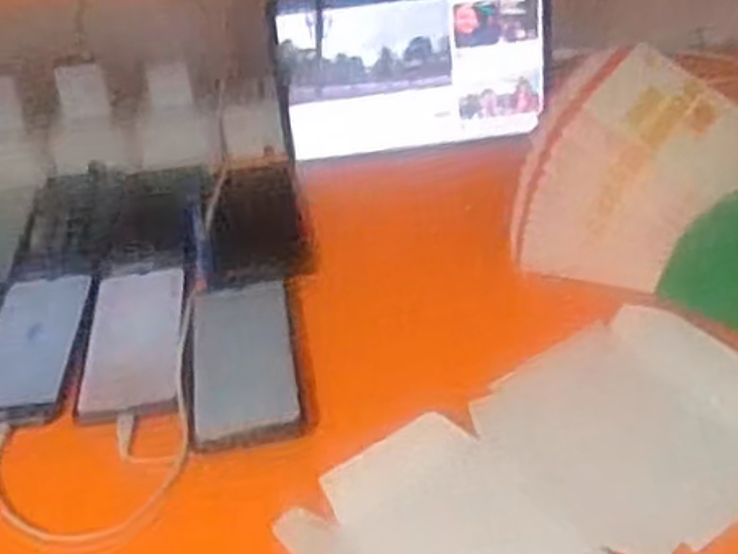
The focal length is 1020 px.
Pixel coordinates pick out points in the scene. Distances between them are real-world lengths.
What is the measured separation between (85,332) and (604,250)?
388 millimetres

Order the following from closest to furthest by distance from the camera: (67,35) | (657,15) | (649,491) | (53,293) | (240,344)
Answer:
(649,491), (240,344), (53,293), (67,35), (657,15)

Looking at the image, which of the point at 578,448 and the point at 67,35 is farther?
the point at 67,35

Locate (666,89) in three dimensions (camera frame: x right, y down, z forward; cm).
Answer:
(19.7, -12.4, 67.1)

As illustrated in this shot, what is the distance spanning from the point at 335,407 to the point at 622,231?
26.9 cm

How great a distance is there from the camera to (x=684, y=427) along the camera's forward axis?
0.651 metres

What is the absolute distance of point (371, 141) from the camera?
953 millimetres

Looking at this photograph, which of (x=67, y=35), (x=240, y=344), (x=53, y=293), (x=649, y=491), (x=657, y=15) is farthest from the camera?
(x=657, y=15)

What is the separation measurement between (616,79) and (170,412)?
37.1 cm

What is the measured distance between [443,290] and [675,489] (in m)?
0.275

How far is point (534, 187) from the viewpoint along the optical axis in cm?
73.4

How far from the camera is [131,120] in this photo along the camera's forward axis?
944mm

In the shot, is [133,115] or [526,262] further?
[133,115]

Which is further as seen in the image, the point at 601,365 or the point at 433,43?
the point at 433,43

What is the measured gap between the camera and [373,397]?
82.0cm

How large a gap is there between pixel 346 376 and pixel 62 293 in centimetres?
23.4

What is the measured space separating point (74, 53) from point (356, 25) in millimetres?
261

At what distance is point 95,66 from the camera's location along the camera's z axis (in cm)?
93.0

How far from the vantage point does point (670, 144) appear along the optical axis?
2.243 feet

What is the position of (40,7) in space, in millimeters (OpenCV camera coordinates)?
(-299, -245, 925)

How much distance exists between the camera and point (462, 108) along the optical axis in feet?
3.049

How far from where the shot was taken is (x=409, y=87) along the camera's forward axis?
90.6cm

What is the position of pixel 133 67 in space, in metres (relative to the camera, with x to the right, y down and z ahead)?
(-0.216, -0.192, 0.934)
